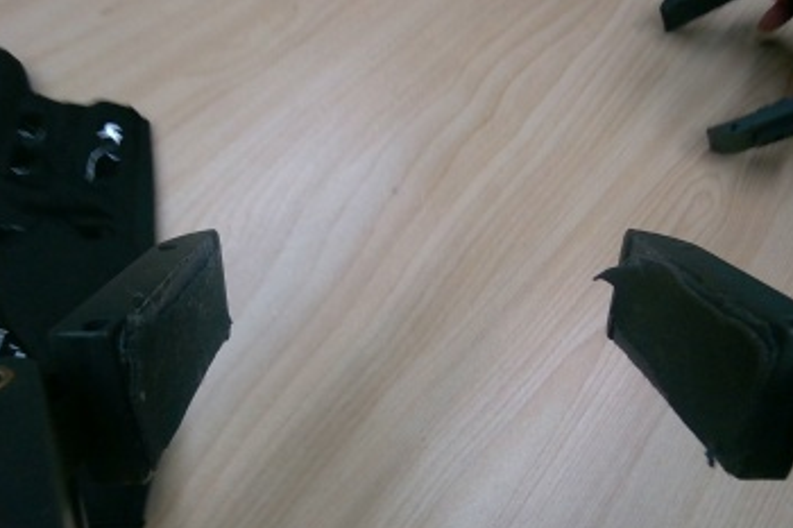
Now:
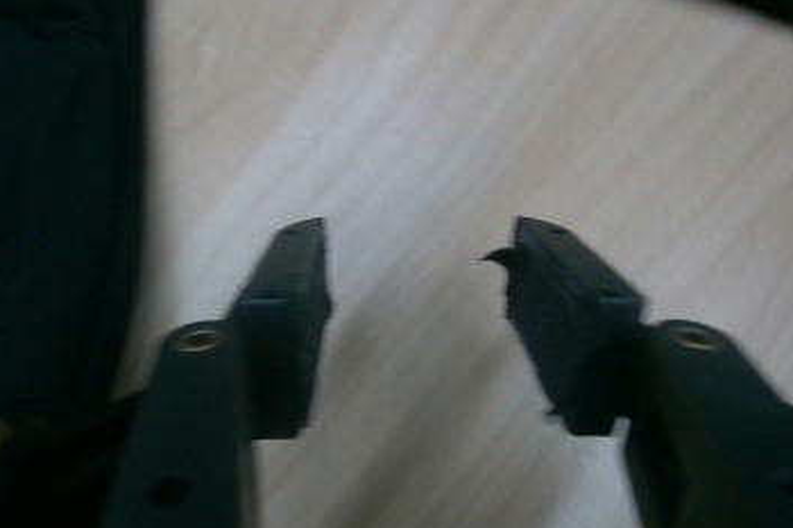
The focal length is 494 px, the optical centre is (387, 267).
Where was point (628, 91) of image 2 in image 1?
[484, 280]
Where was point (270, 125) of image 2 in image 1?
[243, 299]
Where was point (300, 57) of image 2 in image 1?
[265, 246]
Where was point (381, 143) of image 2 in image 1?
[320, 316]
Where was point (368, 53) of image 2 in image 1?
[313, 244]
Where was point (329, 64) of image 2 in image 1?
[285, 252]
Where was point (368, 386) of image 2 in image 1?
[307, 490]
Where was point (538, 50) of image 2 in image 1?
[428, 247]
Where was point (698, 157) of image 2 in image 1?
[524, 329]
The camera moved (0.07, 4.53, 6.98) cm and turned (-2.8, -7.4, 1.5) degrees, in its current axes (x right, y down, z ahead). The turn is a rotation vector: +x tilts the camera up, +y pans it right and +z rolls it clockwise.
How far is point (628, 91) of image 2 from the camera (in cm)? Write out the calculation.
Match in image 1: (484, 280)
Lens distortion: small
Corrected for the turn = (484, 280) rotated by (2.8, 7.4, -1.5) degrees = (552, 252)
Shift in y = 252 - 91 = 161 px
Pixels from centre = 252 - 267 = -15 px
Depth = (focal length * move down - pixels from centre * move ahead) / shift = (494 * 4.53 - (-15) * 6.98) / 161 = (2237.82 - (-104.7)) / 161 = 2342.52 / 161 = 14.5 cm
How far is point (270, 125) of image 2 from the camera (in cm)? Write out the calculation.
Match in image 1: (243, 299)
Lens distortion: small
Corrected for the turn = (243, 299) rotated by (2.8, 7.4, -1.5) degrees = (311, 277)
Shift in y = 277 - 125 = 152 px
Pixels from centre = 277 - 267 = 10 px
Depth = (focal length * move down - pixels from centre * move ahead) / shift = (494 * 4.53 - 10 * 6.98) / 152 = (2237.82 - 69.8) / 152 = 2168.02 / 152 = 14.3 cm
